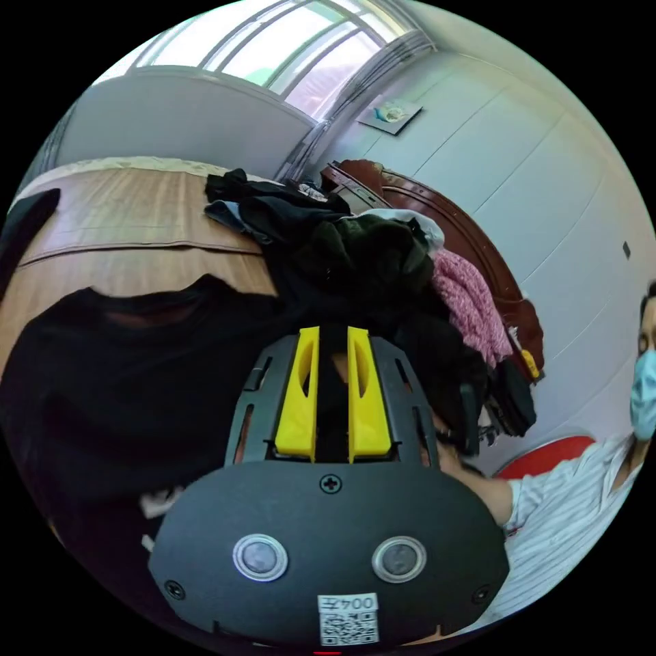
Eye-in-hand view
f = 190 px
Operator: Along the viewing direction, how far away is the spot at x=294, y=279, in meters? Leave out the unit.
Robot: 0.549
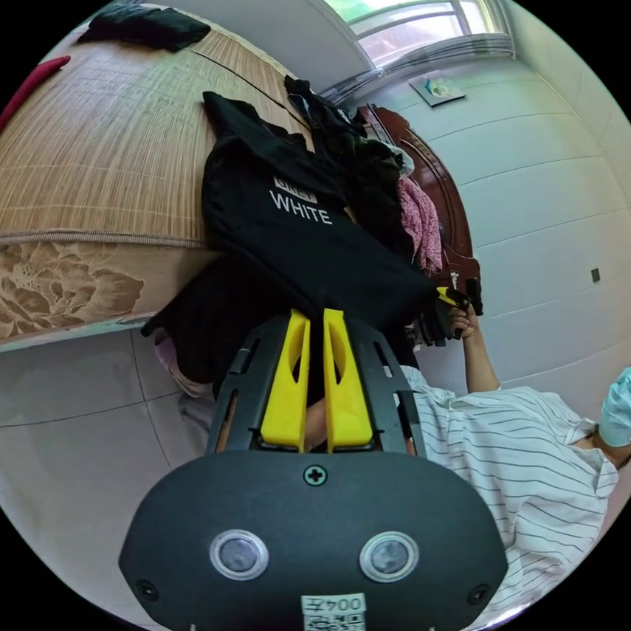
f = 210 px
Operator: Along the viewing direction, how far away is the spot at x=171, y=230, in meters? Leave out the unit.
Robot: 0.289
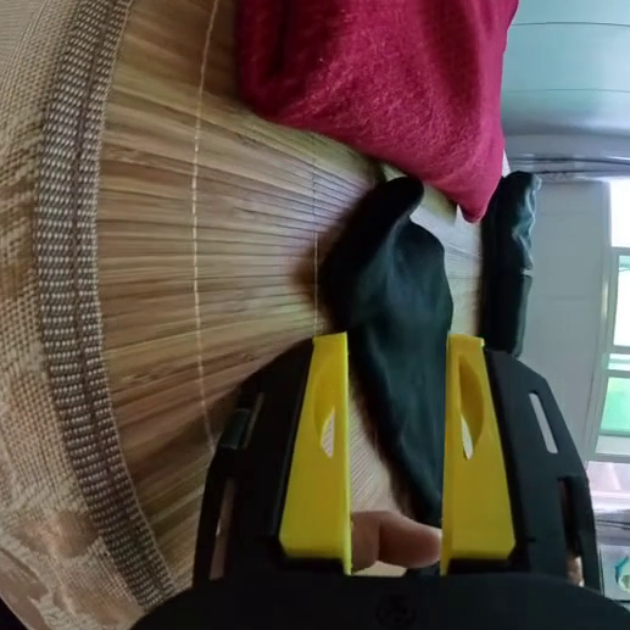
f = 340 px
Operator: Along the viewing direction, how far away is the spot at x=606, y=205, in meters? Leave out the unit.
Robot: 2.091
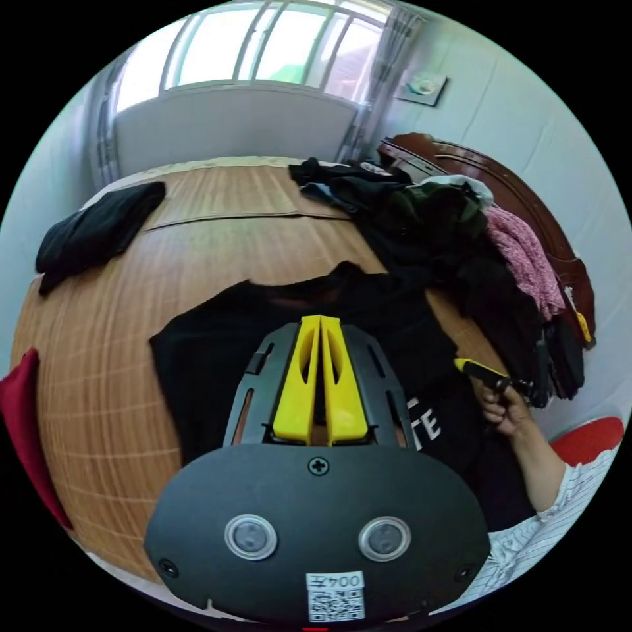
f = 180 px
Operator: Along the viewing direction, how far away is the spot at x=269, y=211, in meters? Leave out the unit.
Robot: 0.587
